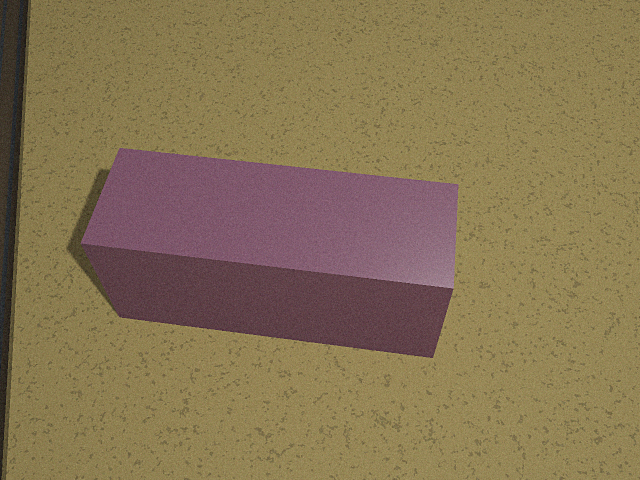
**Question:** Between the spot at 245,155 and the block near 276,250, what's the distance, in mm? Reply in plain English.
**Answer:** Looks like 82 mm.

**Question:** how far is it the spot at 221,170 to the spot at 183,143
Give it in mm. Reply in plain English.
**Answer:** I'd say 67 mm.

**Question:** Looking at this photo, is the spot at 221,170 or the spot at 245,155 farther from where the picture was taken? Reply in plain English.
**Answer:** It's the spot at 245,155.

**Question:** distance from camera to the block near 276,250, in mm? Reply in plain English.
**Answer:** Depth: 181 mm.

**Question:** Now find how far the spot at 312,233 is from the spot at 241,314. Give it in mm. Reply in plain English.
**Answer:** My estimate is 37 mm.

